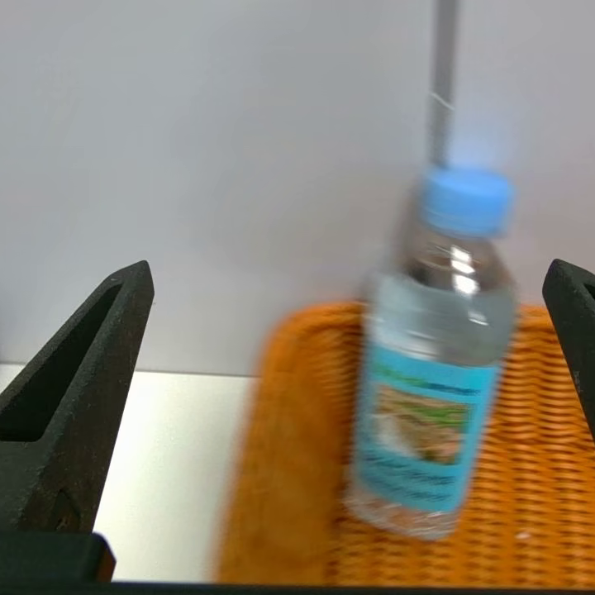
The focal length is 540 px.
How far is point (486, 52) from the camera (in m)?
0.202
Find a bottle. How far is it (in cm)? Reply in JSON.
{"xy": [440, 311], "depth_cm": 21.9}
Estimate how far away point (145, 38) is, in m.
0.217
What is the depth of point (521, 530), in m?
0.286
